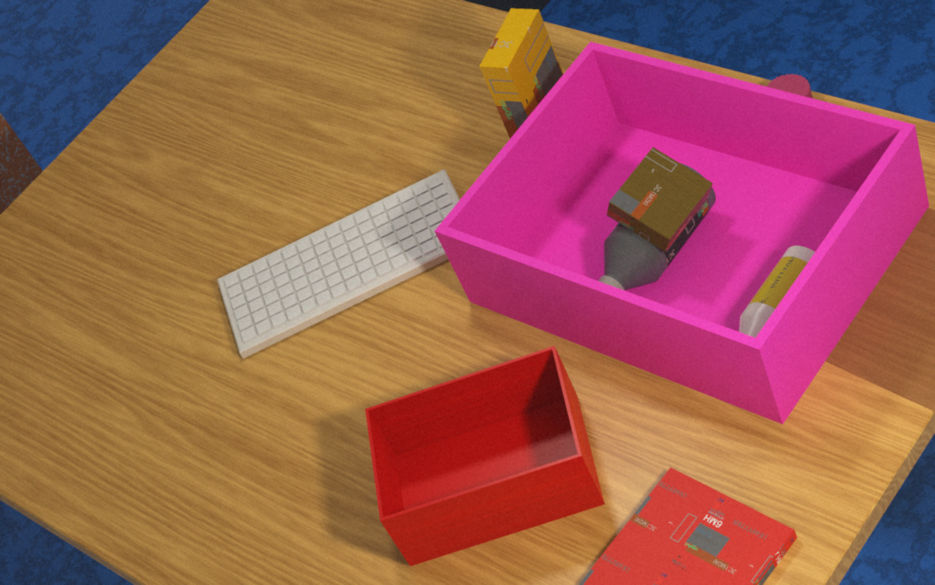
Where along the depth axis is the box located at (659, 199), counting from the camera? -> Around 1.72 metres.
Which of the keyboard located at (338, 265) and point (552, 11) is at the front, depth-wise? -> The keyboard located at (338, 265).
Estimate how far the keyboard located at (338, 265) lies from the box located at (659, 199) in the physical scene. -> Around 0.41 metres.
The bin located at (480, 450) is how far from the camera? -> Around 1.71 metres.
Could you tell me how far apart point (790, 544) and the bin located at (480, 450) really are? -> Around 0.34 metres.
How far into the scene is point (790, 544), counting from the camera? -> Around 1.52 metres.
